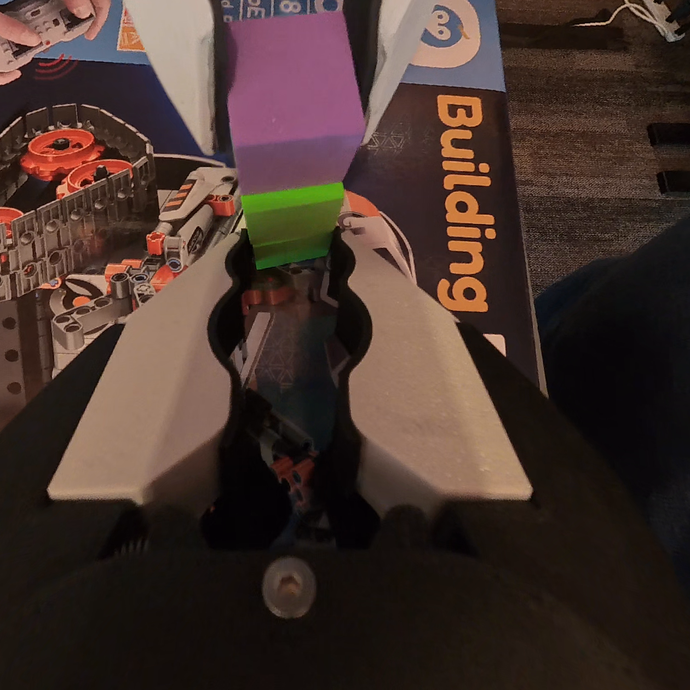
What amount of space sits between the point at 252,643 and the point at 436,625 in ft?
0.06

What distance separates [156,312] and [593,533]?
0.08 m

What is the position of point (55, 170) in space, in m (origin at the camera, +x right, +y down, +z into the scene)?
(-0.102, -0.062, 0.138)

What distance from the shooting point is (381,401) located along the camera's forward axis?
0.08 meters

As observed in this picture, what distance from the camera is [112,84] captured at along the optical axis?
0.14 m

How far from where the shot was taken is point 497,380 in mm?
86

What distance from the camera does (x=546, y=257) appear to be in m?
1.45

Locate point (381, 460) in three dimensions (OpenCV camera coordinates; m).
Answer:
(0.005, 0.017, 0.071)

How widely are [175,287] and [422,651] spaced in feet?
0.27

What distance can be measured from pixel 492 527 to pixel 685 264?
0.21 metres

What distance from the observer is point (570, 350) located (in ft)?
0.97

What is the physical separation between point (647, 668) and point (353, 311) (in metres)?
0.07

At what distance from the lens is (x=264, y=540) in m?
0.14

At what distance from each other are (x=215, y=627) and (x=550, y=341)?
1.074ft

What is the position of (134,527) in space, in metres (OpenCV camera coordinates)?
(-0.030, 0.026, 0.064)

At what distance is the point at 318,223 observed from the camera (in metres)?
0.11

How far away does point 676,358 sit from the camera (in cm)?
21.2

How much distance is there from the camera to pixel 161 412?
7.3cm
